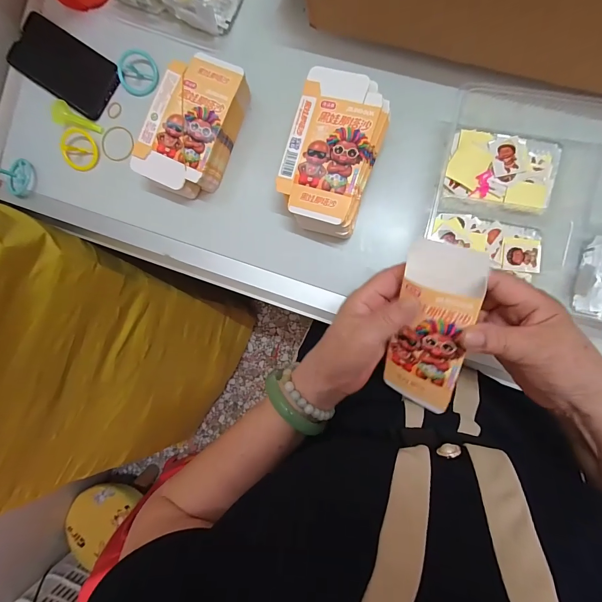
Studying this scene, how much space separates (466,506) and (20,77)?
0.690 meters

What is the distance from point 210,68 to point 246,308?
719 millimetres

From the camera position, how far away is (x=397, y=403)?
33.0 cm

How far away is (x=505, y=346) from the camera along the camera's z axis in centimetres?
25.0

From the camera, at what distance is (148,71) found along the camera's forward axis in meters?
0.423

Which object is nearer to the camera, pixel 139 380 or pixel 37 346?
pixel 37 346

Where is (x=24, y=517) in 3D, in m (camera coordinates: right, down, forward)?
(-0.716, 0.562, 0.864)

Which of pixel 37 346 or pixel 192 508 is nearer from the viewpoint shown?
pixel 192 508

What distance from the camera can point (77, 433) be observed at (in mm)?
626

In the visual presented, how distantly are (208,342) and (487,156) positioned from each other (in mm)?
724

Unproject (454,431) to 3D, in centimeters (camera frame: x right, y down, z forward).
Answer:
(14.2, 12.0, 30.8)

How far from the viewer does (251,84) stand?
0.429 metres

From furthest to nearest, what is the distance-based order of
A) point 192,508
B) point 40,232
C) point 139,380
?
point 139,380, point 40,232, point 192,508

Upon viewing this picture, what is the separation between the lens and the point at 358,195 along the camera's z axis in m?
0.346

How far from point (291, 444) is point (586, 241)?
0.378m

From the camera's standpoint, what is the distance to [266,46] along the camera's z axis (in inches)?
16.45

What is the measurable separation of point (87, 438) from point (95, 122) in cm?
57.4

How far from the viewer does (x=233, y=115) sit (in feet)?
1.255

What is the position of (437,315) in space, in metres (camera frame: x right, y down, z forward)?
(0.111, 0.012, 0.271)

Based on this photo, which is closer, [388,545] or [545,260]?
[388,545]

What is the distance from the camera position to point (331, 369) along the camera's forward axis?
291 millimetres

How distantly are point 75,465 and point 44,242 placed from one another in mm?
489

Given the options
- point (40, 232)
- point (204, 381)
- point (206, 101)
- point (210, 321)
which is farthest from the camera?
point (204, 381)
